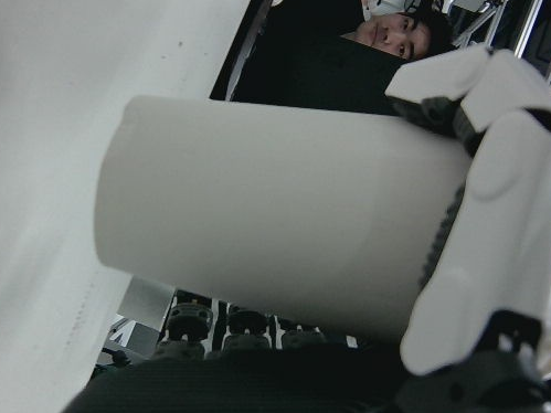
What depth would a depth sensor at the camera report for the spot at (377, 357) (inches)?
about 4.5 inches
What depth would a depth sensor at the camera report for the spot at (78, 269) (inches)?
about 13.3 inches
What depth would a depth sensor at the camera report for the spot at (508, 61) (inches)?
about 4.4 inches
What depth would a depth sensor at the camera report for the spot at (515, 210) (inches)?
about 3.6 inches
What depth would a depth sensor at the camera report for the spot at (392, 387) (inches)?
about 4.2 inches
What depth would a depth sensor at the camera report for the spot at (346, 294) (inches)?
about 5.0 inches
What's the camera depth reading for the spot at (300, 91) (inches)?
about 27.9 inches
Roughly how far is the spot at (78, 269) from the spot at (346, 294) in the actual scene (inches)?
about 10.2 inches
